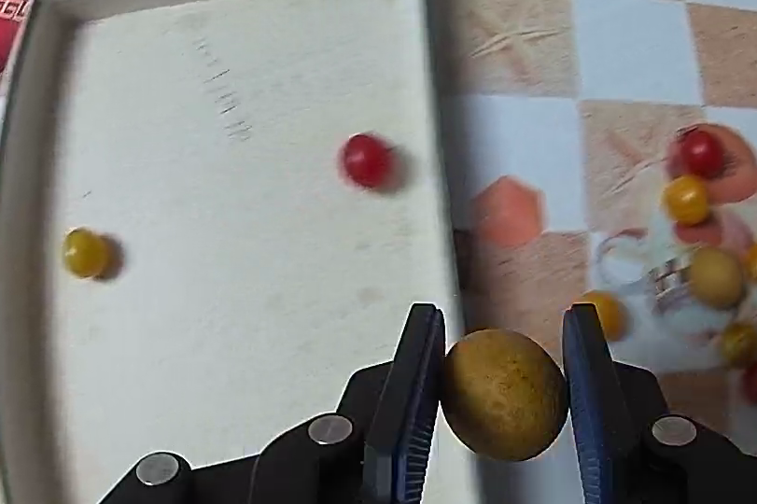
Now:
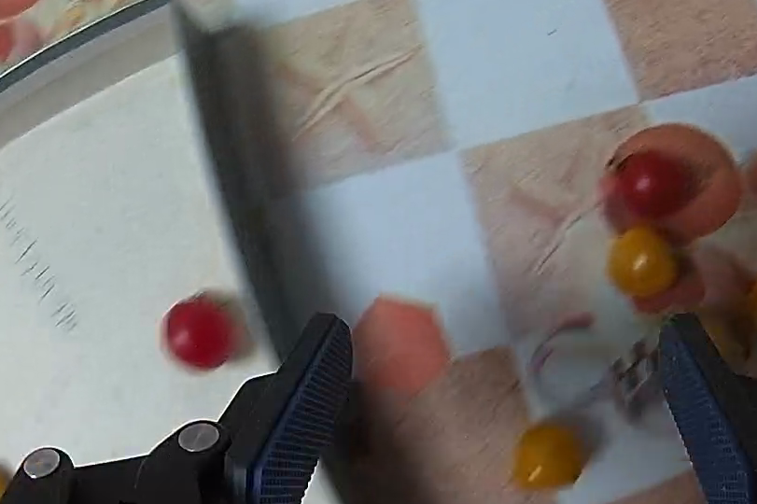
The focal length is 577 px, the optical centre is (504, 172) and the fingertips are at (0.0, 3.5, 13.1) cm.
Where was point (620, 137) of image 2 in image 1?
[685, 123]
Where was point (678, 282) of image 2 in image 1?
[706, 225]
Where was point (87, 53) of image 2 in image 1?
out of view
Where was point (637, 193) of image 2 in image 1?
[694, 155]
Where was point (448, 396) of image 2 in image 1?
[535, 257]
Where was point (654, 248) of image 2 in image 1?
[699, 191]
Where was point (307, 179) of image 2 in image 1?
[472, 88]
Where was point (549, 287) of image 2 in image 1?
[620, 203]
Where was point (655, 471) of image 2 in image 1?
[662, 363]
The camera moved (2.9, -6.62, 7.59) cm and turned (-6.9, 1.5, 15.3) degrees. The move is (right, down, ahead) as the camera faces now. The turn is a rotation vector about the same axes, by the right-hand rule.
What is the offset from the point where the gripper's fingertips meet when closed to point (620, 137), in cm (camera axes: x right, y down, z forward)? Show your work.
In image 1: (685, 123)
Lens distortion: small
Corrected for the turn = (685, 123) rotated by (6.9, -1.5, -15.3) degrees = (644, 8)
Parallax in y = 8 - 137 = -129 px
Pixels from centre = 8 - 172 = -164 px
Depth = (focal length * move down - pixels from centre * move ahead) / parallax = (577 * (-6.62) - (-164) * 7.59) / (-129) = (-3819.74 - (-1244.76)) / (-129) = -2574.98 / (-129) = 20.0 cm
Right of the camera = (x - centre x) * depth / focal length = (620 - 504) * 20.0 / 577 = 4.0 cm
Down from the camera = (y - centre y) * depth / focal length = (137 - 172) * 20.0 / 577 = -1.2 cm
Offset = (right, down, depth) - fingertips = (4.0, -1.2, 20.0) - (0.0, 3.5, 13.1) = (4.0, -4.7, 6.9) cm
Would closing now pinch that exact spot? no
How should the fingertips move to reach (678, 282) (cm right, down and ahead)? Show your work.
In image 1: (706, 225)
Lens distortion: small
Corrected for the turn = (706, 225) rotated by (6.9, -1.5, -15.3) degrees = (687, 103)
Parallax in y = 103 - 282 = -179 px
Pixels from centre = 103 - 172 = -69 px
Depth = (focal length * move down - pixels from centre * move ahead) / parallax = (577 * (-6.62) - (-69) * 7.59) / (-179) = (-3819.74 - (-523.71)) / (-179) = -3296.03 / (-179) = 18.4 cm
Right of the camera ≈ 5.8 cm
Down from the camera ≈ 3.7 cm
Offset = (right, down, depth) - fingertips = (5.8, 3.7, 18.4) - (0.0, 3.5, 13.1) = (5.8, 0.2, 5.3) cm
Would closing now pinch that exact spot? no
